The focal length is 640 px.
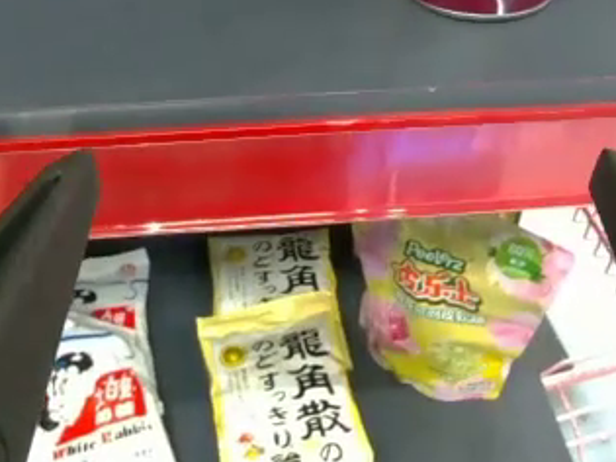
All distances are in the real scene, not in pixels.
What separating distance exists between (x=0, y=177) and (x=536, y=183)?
7.92 inches

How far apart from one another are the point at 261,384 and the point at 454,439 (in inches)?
7.29

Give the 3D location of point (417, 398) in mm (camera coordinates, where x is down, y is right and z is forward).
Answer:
(158, 103, 624)

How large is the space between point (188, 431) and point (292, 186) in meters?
0.42

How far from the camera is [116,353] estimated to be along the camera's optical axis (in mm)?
592

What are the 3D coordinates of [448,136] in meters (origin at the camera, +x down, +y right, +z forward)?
(-0.035, 0.052, 0.237)

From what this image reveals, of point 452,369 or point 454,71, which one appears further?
point 452,369

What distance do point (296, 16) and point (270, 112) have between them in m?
0.06

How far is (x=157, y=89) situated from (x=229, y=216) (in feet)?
0.18

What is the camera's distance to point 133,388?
0.57m

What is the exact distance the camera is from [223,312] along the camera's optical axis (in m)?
0.65

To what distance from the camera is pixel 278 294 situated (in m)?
0.66

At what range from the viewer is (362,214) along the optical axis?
0.828 feet

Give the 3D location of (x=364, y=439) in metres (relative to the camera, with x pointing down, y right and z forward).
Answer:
(0.184, 0.049, 0.581)

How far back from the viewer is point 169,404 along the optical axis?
609mm

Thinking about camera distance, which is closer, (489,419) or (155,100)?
(155,100)

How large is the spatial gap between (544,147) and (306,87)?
0.09 m

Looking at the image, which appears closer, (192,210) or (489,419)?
(192,210)

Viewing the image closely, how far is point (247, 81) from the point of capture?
24.1 cm

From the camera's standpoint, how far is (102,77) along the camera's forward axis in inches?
9.64

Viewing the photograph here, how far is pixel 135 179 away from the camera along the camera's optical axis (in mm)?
235
